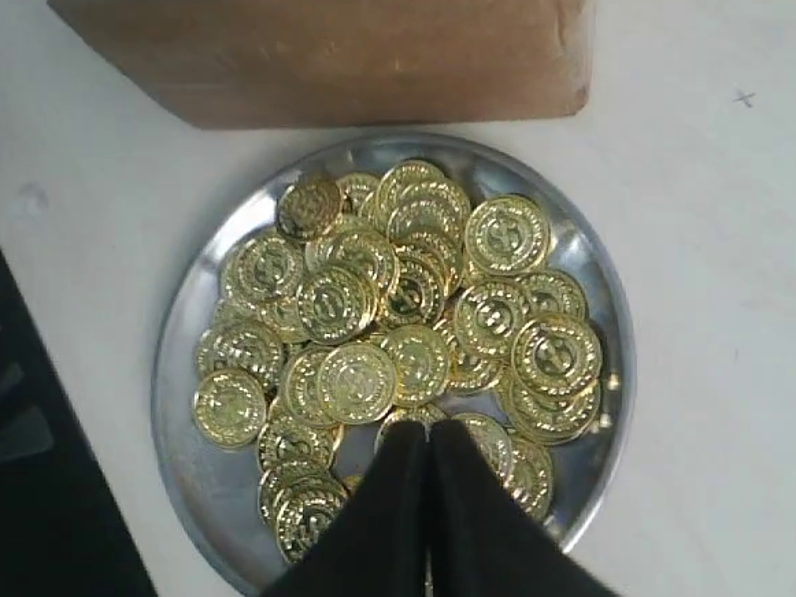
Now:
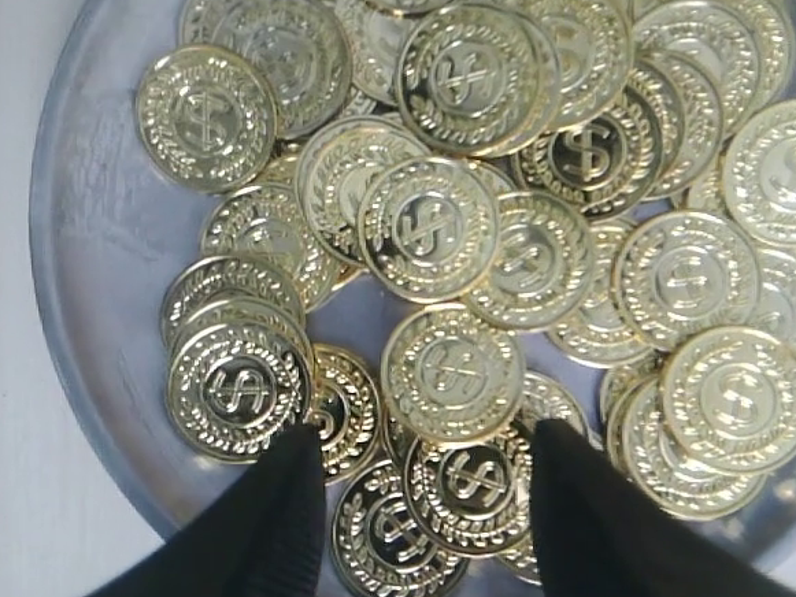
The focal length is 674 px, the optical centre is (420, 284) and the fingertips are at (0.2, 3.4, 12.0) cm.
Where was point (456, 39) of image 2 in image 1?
[314, 292]
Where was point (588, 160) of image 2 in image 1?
[409, 299]
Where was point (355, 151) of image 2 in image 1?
[301, 371]
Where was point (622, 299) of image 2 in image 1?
[471, 349]
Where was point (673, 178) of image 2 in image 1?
[453, 278]
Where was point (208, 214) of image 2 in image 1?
[256, 452]
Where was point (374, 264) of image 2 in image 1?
[342, 419]
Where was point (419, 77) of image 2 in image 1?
[310, 319]
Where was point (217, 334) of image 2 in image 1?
[289, 507]
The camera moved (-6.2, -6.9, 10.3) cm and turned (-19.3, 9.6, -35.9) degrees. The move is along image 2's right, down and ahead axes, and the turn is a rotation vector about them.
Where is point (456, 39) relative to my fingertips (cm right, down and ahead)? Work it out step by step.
Match in image 1: (314, 292)
Lens distortion: small
Without the rotation = (314, 292) rotated by (19.3, -9.6, 35.9) degrees = (281, -43)
Parallax in x = 281 − 456 = -175 px
Pixels from centre = 281 − 420 = -139 px
Depth = (focal length × move right − pixels from centre × move ahead) ÷ parallax = (674 × (-6.2) − (-139) × 10.3) ÷ (-175) = (-4178.8 − (-1431.7)) ÷ (-175) = -2747.1 ÷ (-175) = 15.7 cm
Right of the camera = (x − centre x) × depth ÷ focal length = (456 − 420) × 15.7 ÷ 674 = 0.8 cm
Down from the camera = (y − centre y) × depth ÷ focal length = (39 − 284) × 15.7 ÷ 674 = -5.7 cm
Offset = (right, down, depth) − fingertips = (0.8, -5.7, 15.7) − (0.2, 3.4, 12.0) = (0.6, -9.1, 3.7) cm
Between the fingers? no
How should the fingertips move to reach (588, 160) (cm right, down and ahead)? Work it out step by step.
Match in image 1: (409, 299)
Lens distortion: small
Without the rotation = (409, 299) rotated by (19.3, -9.6, 35.9) degrees = (363, 31)
Parallax in x = 363 − 588 = -225 px
Pixels from centre = 363 − 420 = -57 px
Depth = (focal length × move right − pixels from centre × move ahead) ÷ parallax = (674 × (-6.2) − (-57) × 10.3) ÷ (-225) = (-4178.8 − (-587.1)) ÷ (-225) = -3591.7 ÷ (-225) = 16.0 cm
Right of the camera = (x − centre x) × depth ÷ focal length = (588 − 420) × 16.0 ÷ 674 = 4.0 cm
Down from the camera = (y − centre y) × depth ÷ focal length = (160 − 284) × 16.0 ÷ 674 = -2.9 cm
Offset = (right, down, depth) − fingertips = (4.0, -2.9, 16.0) − (0.2, 3.4, 12.0) = (3.8, -6.3, 4.0) cm
Between the fingers? no
